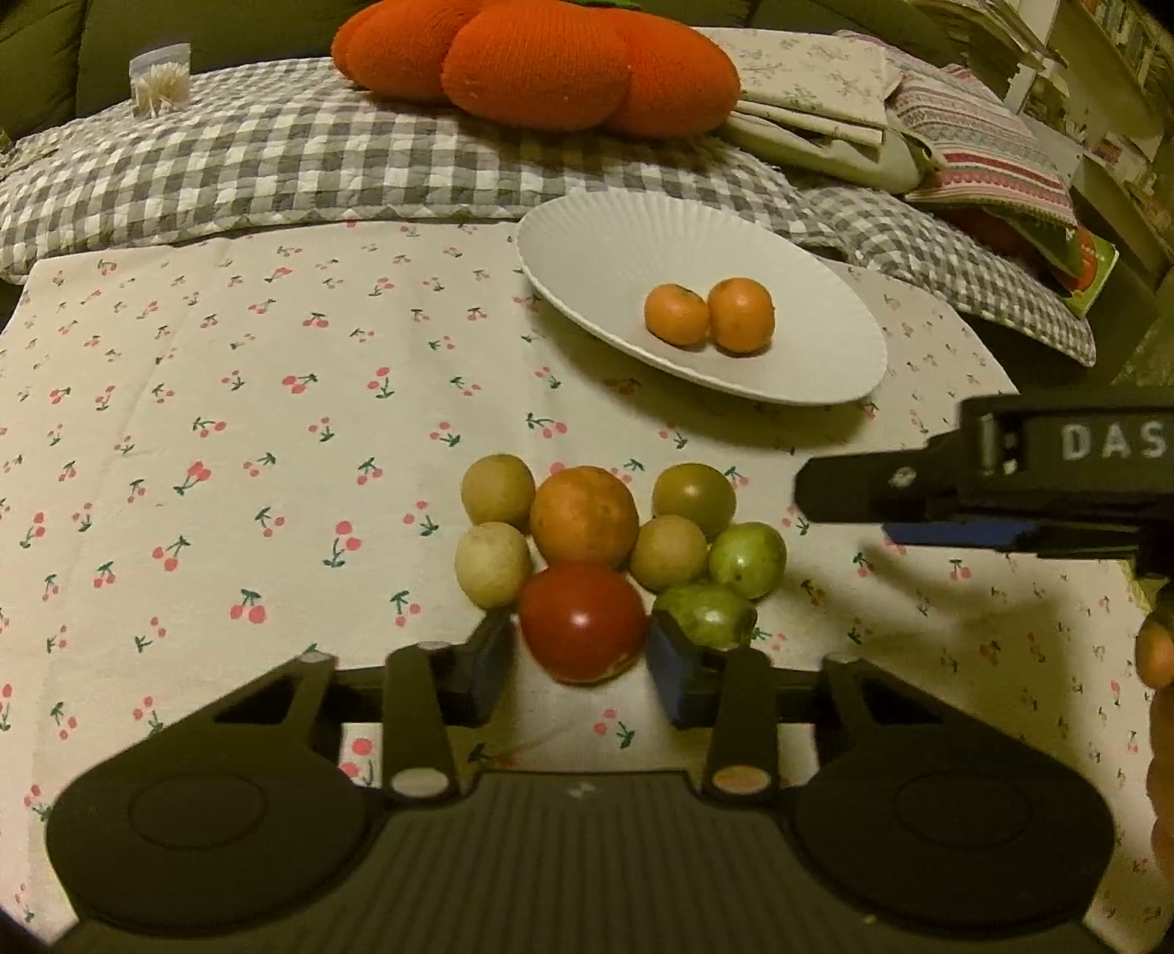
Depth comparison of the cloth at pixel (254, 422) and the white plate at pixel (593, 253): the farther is the white plate.
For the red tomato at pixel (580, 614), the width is 3 cm.
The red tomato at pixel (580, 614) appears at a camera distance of 14 cm.
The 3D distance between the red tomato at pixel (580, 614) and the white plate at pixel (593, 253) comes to 23 cm.
